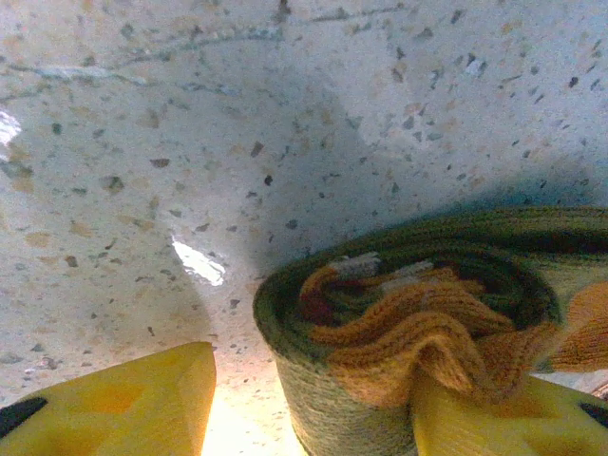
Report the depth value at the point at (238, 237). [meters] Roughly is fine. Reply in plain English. From the lens, the point at (238, 237) is about 0.08 m away.
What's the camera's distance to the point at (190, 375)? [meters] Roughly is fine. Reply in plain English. The camera's distance to the point at (190, 375) comes out to 0.08 m.
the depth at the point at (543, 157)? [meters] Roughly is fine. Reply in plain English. The distance from the camera to the point at (543, 157) is 0.09 m.
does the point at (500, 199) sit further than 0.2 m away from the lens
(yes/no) No.
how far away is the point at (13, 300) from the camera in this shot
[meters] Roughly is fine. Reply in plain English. As far as I can tell, the point at (13, 300) is 0.07 m from the camera.
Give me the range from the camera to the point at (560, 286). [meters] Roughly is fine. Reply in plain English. The camera is separated from the point at (560, 286) by 0.09 m.
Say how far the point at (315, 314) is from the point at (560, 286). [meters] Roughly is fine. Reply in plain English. From the point at (315, 314) to the point at (560, 286) it is 0.06 m.
